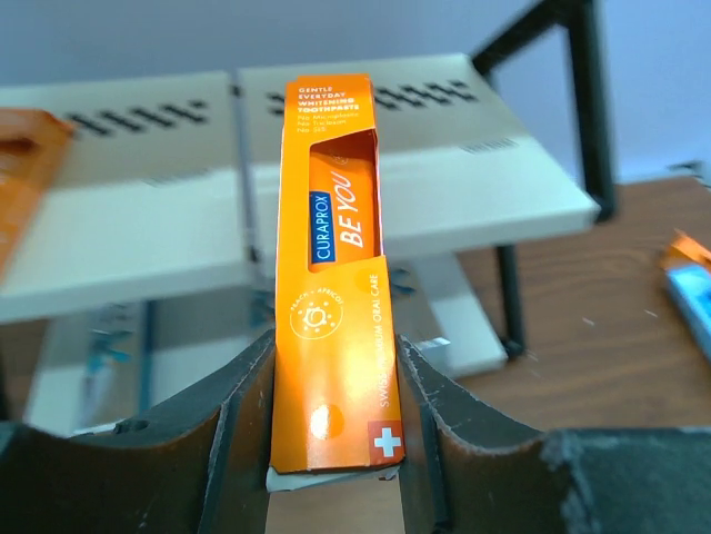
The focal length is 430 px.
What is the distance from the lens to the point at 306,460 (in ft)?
0.365

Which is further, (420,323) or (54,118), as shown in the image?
(420,323)

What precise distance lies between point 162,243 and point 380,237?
162 millimetres

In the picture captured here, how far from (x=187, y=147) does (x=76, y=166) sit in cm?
7.7

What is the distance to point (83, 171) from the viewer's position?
304mm

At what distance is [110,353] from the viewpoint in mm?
389

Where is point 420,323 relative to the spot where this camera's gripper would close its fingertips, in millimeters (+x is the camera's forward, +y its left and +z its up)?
(277, -65, -27)

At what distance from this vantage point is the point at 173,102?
14.39 inches

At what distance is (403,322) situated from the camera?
42.5 cm

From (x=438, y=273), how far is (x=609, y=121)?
0.255 meters

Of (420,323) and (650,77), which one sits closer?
(420,323)

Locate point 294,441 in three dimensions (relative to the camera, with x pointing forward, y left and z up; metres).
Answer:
(0.114, 0.018, -0.045)

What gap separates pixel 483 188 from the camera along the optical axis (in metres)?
0.305

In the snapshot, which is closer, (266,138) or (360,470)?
(360,470)

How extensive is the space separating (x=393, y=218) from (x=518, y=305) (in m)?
0.242

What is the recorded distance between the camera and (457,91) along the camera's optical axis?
1.310ft

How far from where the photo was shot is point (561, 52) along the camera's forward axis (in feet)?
1.739

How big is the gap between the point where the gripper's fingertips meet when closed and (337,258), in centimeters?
2.9

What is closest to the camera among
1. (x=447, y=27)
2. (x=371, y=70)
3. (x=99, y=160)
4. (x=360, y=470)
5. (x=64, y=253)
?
(x=360, y=470)

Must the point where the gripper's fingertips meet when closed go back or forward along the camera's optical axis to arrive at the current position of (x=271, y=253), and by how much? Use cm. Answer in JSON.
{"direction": "forward", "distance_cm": 10.7}

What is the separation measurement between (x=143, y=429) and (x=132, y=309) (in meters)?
0.399

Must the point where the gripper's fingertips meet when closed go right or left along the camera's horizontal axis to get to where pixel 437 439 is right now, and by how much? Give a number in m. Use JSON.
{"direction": "right", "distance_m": 0.020}

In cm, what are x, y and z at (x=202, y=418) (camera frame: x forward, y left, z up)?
(7.6, 2.8, -2.6)

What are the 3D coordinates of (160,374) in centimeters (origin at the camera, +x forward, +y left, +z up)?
(42.1, 19.8, -10.1)

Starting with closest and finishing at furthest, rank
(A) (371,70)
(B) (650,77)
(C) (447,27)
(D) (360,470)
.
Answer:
1. (D) (360,470)
2. (A) (371,70)
3. (C) (447,27)
4. (B) (650,77)

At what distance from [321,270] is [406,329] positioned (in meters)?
0.292

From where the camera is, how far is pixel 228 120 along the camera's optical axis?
35.0cm
